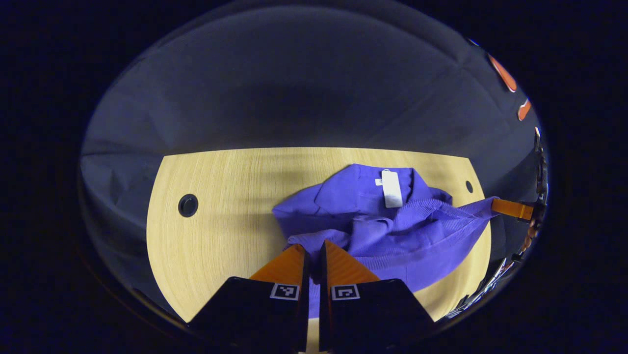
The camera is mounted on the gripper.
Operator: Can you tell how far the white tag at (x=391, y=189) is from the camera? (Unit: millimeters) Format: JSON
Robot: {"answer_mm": 315}
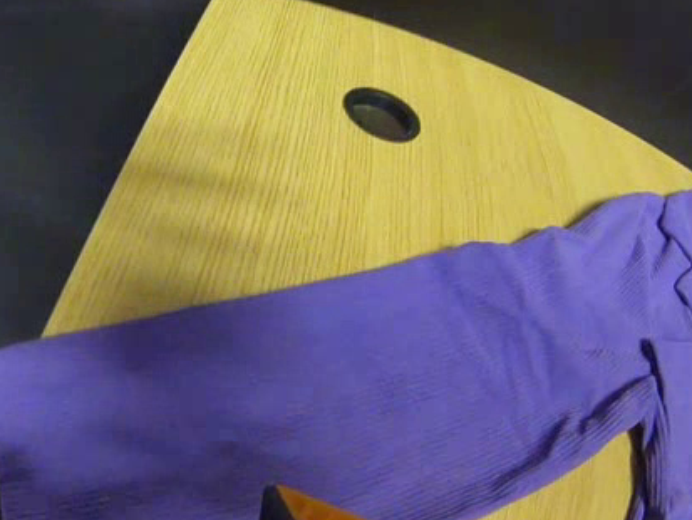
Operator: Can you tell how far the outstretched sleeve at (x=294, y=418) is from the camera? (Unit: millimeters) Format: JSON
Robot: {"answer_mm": 213}
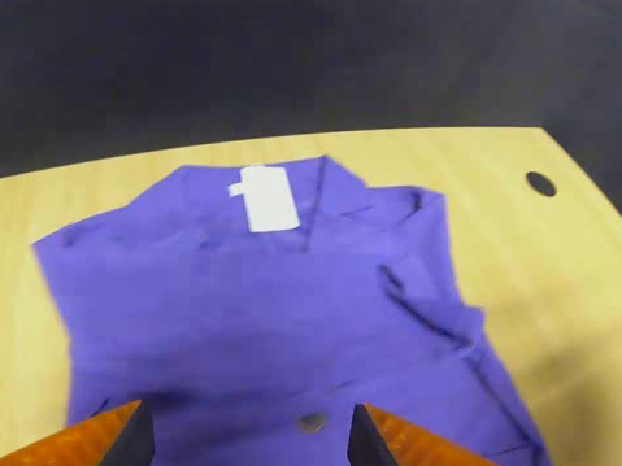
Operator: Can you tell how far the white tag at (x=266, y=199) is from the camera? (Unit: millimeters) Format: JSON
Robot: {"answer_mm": 461}
